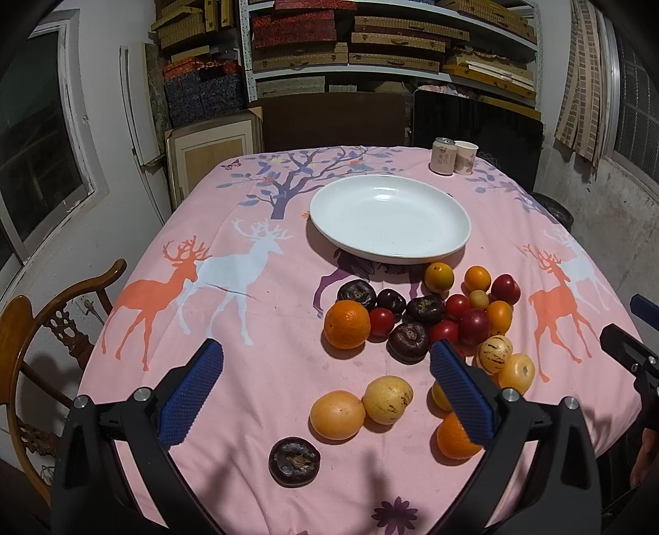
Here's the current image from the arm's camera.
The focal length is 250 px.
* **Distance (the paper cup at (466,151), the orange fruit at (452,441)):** 64.6 centimeters.
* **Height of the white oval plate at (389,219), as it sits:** 3.9 centimeters.
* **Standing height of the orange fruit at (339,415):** 2.7 centimeters.
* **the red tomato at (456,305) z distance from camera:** 25.0 centimeters.
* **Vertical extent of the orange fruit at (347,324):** 4.1 centimeters.
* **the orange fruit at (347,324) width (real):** 4.3 centimeters.
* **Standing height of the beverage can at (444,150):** 9.7 centimeters.
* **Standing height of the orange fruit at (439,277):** 3.7 centimeters.
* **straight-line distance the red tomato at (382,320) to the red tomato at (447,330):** 6.7 centimeters.
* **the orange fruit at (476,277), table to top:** 3.4 centimeters.
